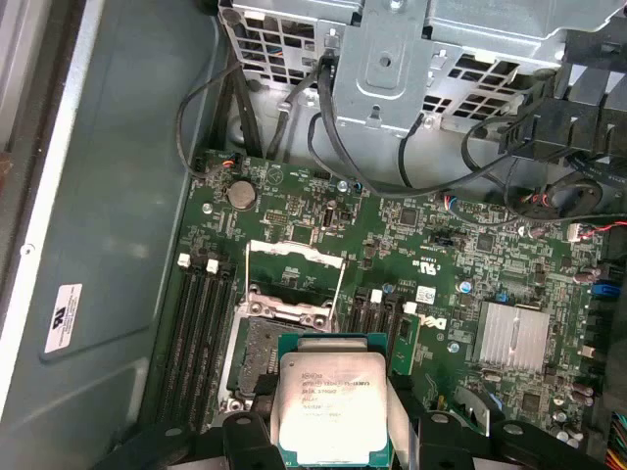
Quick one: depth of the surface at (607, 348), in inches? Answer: 10.5 in
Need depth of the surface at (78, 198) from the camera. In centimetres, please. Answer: 16.5 cm
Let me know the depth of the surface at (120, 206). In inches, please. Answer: 8.0 in
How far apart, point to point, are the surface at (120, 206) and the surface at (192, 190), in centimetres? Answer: 8.9 cm
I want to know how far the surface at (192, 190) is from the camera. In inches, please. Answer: 11.4 in
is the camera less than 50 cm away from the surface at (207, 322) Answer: yes
